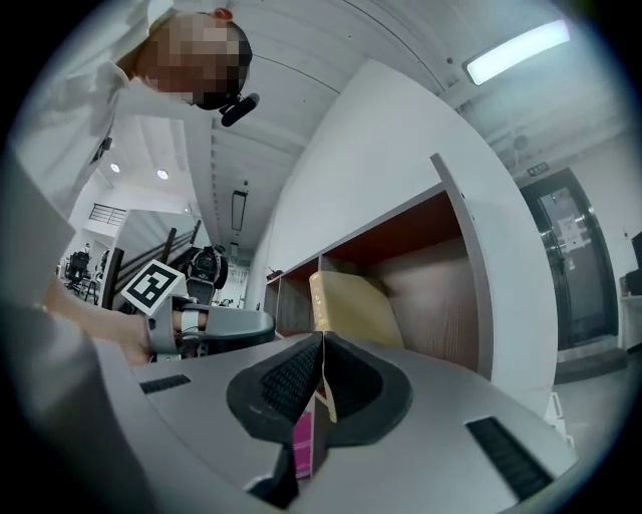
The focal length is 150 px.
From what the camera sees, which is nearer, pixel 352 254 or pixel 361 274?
pixel 352 254

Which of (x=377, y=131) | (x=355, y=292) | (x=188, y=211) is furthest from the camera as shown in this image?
(x=188, y=211)

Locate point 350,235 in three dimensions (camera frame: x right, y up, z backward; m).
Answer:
(0.044, 0.037, -0.246)

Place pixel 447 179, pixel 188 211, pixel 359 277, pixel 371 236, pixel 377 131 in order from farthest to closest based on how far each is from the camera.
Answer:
pixel 188 211
pixel 377 131
pixel 359 277
pixel 371 236
pixel 447 179

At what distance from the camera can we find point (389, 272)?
12.22 inches

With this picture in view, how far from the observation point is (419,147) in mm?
285

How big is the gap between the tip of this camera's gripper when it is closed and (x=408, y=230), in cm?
18.5

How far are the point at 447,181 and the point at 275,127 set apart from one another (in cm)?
168.7

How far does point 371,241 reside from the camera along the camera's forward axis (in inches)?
9.57

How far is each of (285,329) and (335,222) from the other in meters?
0.446

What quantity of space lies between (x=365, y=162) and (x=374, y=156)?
0.141 ft

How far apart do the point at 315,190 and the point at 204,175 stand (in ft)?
6.884

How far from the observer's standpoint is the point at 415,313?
0.242 metres

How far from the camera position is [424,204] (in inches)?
5.71

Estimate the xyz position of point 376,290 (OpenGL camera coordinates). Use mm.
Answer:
(108, -68, -298)

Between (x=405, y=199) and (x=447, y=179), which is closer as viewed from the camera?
(x=447, y=179)

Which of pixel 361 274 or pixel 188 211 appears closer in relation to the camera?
pixel 361 274

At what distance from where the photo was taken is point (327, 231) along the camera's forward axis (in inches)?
23.88

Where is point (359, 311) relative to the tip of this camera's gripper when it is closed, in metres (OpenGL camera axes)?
(0.067, -0.038, -0.138)

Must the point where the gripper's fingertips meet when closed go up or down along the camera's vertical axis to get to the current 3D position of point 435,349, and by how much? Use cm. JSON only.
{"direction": "down", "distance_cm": 9.9}

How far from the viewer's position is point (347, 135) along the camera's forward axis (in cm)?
63.3

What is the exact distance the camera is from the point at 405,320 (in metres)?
0.255

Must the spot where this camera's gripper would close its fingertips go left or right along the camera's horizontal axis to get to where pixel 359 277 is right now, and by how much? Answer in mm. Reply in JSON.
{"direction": "right", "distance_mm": 78}

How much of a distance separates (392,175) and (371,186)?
78 millimetres

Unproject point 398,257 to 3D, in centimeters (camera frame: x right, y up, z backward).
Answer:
(15.6, 0.0, -29.7)

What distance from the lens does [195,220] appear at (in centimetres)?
533.6

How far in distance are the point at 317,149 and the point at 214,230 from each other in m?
3.516
